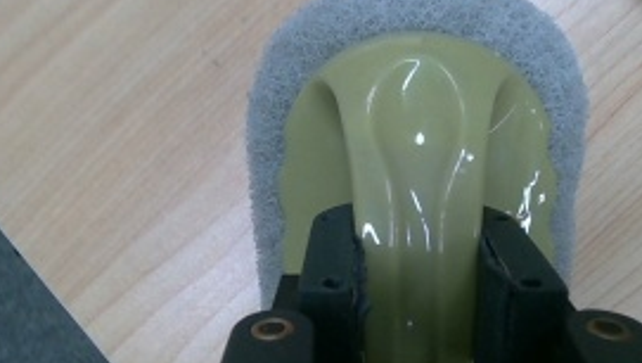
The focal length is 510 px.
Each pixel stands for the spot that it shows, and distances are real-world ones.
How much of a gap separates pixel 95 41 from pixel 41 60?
0.023 m

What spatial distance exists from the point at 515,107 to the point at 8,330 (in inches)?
42.92

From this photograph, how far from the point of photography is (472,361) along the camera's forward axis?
3.43 inches

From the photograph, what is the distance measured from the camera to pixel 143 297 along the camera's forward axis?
0.622 ft

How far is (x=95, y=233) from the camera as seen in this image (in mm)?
195

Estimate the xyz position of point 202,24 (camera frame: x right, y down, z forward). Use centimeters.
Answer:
(-4.3, -5.7, 19.4)

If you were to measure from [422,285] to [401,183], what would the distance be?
0.018 meters

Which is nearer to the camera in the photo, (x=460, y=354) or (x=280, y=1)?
(x=460, y=354)

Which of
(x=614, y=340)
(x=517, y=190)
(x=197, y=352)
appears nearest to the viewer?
(x=614, y=340)

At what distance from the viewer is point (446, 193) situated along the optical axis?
8.8 centimetres

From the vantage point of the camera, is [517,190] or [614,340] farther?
[517,190]

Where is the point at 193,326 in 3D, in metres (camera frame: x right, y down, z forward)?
(-0.046, 0.052, 0.186)

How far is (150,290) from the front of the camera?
0.189 meters

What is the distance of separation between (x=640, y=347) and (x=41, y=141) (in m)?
0.206

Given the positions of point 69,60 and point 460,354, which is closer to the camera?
point 460,354

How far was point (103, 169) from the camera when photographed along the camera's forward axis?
0.196m

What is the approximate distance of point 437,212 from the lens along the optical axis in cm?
8.8

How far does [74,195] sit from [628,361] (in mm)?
190

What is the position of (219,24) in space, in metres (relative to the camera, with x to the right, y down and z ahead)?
(-0.036, -0.056, 0.193)

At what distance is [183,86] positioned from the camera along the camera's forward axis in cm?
19.4

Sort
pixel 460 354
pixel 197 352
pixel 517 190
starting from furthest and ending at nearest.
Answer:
pixel 197 352
pixel 517 190
pixel 460 354

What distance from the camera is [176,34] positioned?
0.196 m
